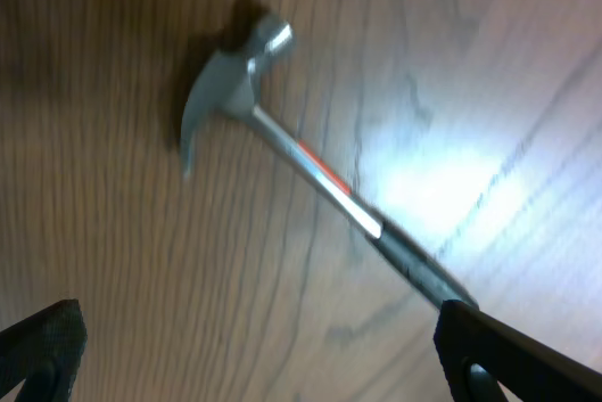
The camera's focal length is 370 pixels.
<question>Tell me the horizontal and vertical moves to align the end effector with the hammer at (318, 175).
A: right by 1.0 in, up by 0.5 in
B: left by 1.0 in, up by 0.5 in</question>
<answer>A: right by 1.0 in, up by 0.5 in</answer>
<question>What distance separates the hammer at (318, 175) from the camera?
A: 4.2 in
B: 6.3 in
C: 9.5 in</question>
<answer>B: 6.3 in</answer>
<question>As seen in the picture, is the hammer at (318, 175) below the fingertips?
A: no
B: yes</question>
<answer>A: no</answer>
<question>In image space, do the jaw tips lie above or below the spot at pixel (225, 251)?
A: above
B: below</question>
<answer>B: below</answer>
